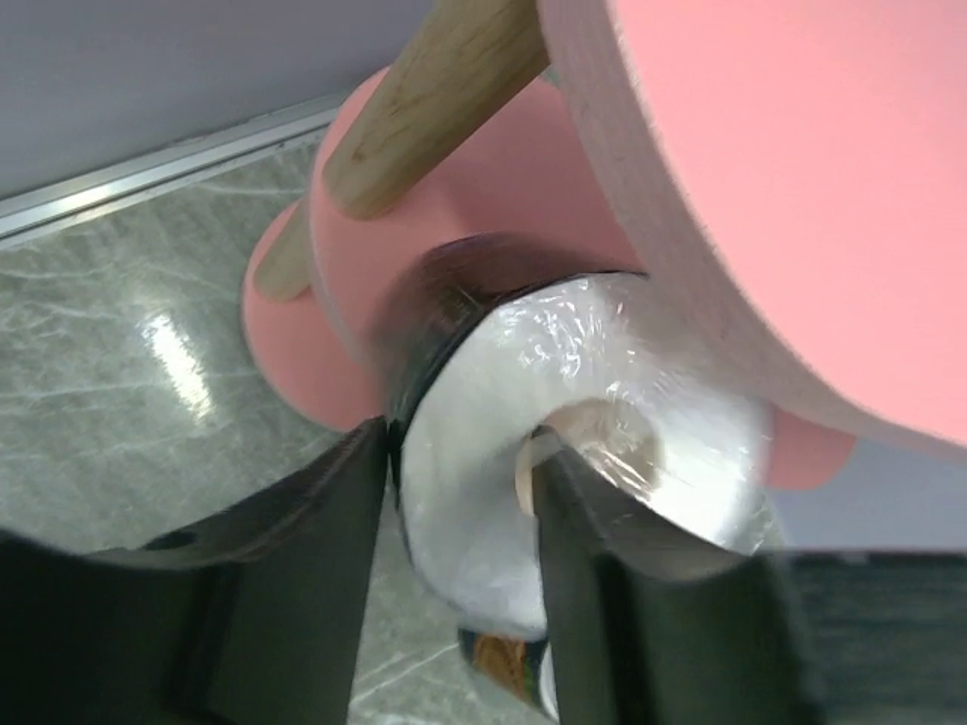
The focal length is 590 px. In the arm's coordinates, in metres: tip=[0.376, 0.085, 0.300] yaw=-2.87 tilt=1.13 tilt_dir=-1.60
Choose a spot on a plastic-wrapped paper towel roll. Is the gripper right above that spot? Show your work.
Plastic-wrapped paper towel roll: at (505, 331)
Going straight down, the gripper lands at: (458, 436)
Error right in the image ≈ 0.000 m
Error up in the image ≈ 0.024 m
Image right, in the arm's axes = (cos(yaw), sin(yaw)) = (cos(-2.87), sin(-2.87)) = (-0.963, -0.268)
Image up, in the arm's axes = (-sin(yaw), cos(yaw)) = (0.268, -0.963)
Move = error right × image right + error up × image up = 0.000 × (-0.963, -0.268) + 0.024 × (0.268, -0.963) = (0.006, -0.023) m
Target = tip + move = (0.376, 0.085) + (0.006, -0.023) = (0.382, 0.062) m
Length of the move = √(0.006² + (-0.023)²) = 0.024 m
Lined up (within 0.02 m)? 0.024 ≥ 0.02, so no
